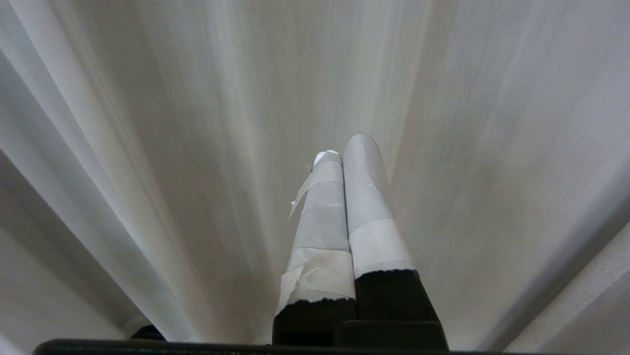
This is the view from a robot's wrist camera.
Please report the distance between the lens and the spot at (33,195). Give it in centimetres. The depth is 35.6 cm.
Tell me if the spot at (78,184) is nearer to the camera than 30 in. yes
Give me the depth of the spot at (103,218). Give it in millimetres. It's 391 mm away.
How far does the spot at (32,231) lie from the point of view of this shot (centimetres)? Its depth is about 38.0 cm.
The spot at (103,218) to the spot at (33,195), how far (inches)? Around 2.9 in.
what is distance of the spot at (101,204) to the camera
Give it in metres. The depth is 0.377 m.
